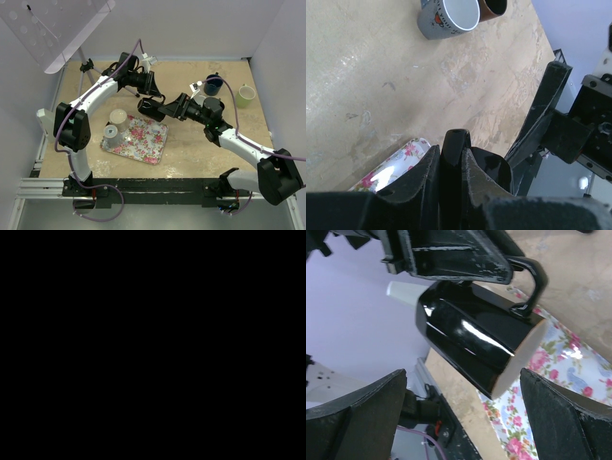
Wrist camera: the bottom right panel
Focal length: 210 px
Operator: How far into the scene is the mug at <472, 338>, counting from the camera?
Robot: 16.0 centimetres
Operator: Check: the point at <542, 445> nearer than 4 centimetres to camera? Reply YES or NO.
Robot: NO
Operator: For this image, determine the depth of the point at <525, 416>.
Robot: 33.2 centimetres
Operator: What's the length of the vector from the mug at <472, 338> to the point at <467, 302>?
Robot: 3.2 centimetres
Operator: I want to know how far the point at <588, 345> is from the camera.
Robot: 27.4 centimetres
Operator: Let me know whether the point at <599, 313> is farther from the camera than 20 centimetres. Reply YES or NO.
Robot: YES
